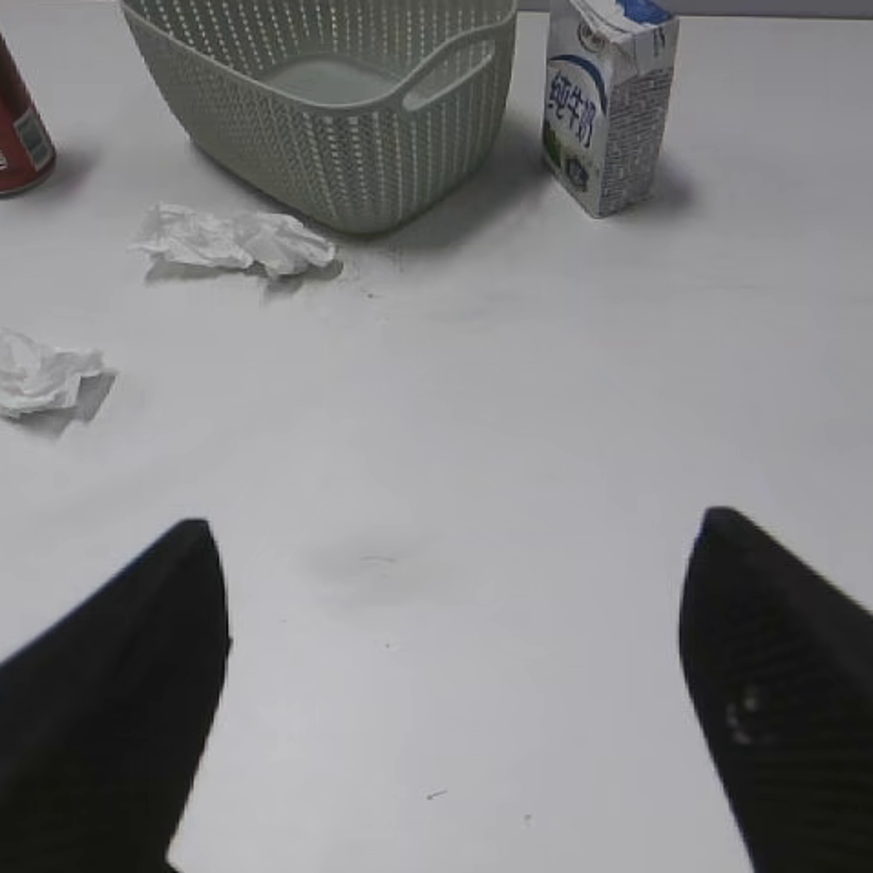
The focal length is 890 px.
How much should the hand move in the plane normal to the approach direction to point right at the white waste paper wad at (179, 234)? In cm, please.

To line the gripper up with the white waste paper wad at (179, 234) in its own frame, it should move 14.0 cm to the left and 4.3 cm down.

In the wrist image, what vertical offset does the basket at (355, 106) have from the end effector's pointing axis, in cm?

About 2.6 cm up.

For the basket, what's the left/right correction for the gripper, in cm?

4.0 cm to the left to line up with the basket.

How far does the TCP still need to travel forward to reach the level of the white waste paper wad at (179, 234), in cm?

37.3 cm more.

